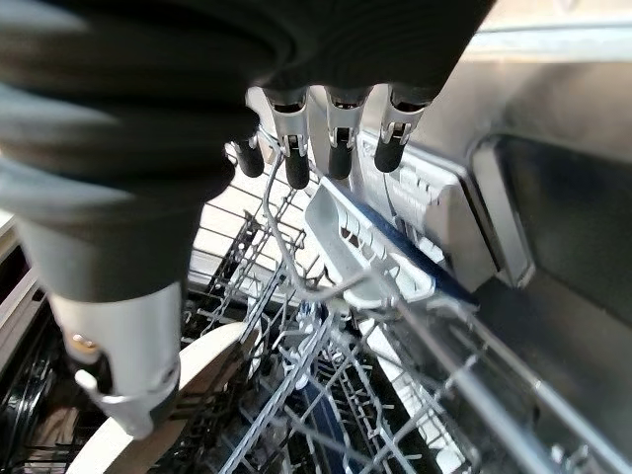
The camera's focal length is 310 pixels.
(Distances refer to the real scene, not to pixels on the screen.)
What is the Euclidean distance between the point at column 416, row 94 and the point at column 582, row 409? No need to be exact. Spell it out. eighteen centimetres
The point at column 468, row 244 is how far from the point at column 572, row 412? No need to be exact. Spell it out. ten centimetres
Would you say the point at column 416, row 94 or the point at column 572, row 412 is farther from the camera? the point at column 572, row 412
